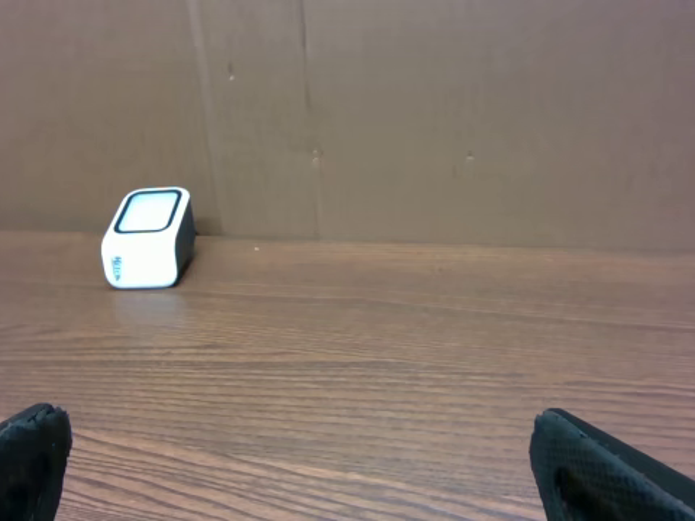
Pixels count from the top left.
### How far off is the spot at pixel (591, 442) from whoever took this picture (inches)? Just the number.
3.2

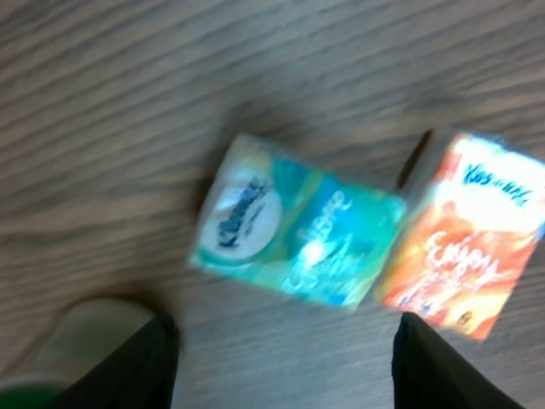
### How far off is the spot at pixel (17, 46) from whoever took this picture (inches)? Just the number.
5.8

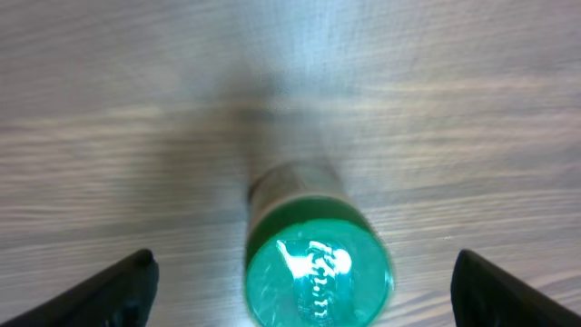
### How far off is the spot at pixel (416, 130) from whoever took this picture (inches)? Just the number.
7.8

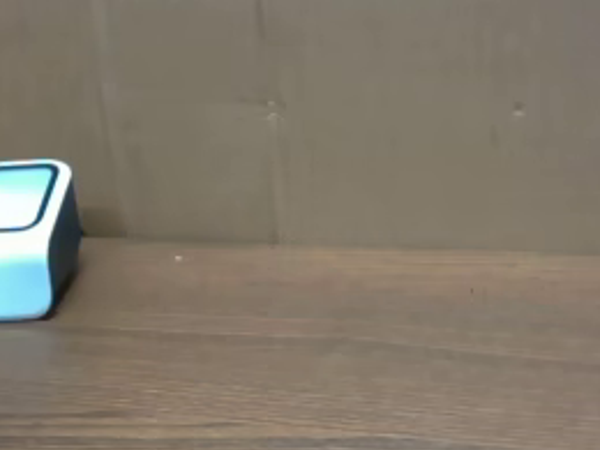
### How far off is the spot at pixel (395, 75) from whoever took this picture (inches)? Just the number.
23.1

